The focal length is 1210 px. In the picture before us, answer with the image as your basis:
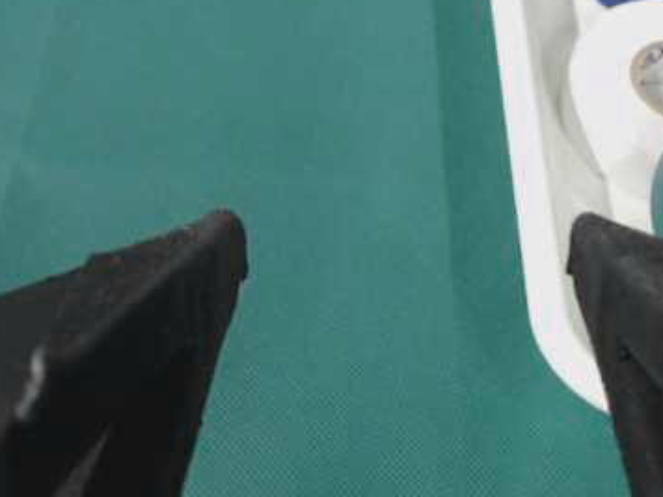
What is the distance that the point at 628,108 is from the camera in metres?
0.378

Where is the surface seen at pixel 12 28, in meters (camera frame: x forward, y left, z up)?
(0.407, 0.105, 0.073)

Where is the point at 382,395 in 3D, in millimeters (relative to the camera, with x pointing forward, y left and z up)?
(338, -14, -41)

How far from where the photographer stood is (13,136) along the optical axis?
0.381 metres

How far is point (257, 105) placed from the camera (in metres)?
0.396

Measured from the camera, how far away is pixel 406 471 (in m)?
0.325

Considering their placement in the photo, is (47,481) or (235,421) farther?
(235,421)

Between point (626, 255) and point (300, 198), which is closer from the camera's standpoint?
point (626, 255)

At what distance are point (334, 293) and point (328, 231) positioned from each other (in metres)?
0.022

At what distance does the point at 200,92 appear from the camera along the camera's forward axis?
39.7 cm

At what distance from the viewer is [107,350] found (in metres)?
0.107

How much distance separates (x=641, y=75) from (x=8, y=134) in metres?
0.206

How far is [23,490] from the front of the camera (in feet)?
0.299

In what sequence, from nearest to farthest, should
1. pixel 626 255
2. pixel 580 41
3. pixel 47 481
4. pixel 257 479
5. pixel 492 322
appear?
pixel 47 481 < pixel 626 255 < pixel 257 479 < pixel 492 322 < pixel 580 41

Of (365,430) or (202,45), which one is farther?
(202,45)

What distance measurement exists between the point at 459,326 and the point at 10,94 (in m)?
0.161

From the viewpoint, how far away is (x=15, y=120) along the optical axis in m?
0.385

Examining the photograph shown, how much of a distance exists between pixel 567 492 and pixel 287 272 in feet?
0.335

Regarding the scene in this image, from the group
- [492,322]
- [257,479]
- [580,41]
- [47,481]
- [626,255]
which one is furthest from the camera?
[580,41]

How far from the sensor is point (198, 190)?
0.374 m

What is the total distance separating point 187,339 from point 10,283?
0.229 metres

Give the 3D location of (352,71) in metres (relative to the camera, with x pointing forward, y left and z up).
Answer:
(0.407, -0.007, 0.060)

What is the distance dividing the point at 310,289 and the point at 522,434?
74mm
